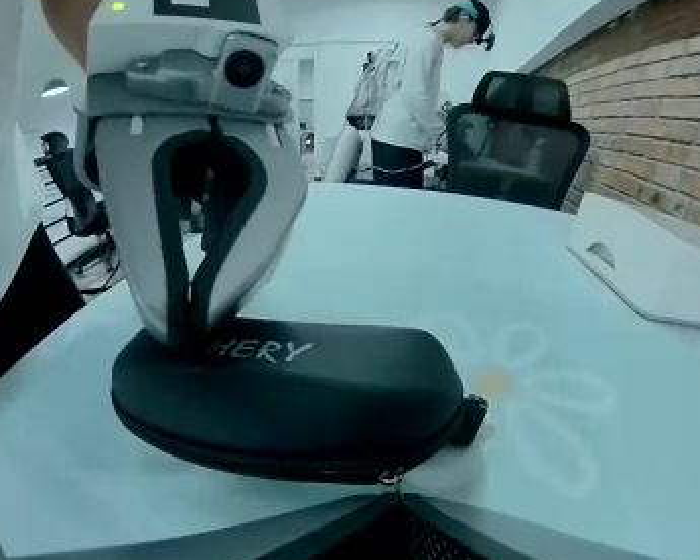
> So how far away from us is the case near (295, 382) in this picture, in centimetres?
10 centimetres
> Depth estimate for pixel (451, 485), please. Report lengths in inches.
4 inches
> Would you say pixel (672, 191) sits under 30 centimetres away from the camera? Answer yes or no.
No
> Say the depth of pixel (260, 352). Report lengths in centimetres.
11 centimetres
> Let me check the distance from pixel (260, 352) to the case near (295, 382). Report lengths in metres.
0.02 metres
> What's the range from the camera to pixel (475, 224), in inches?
18 inches
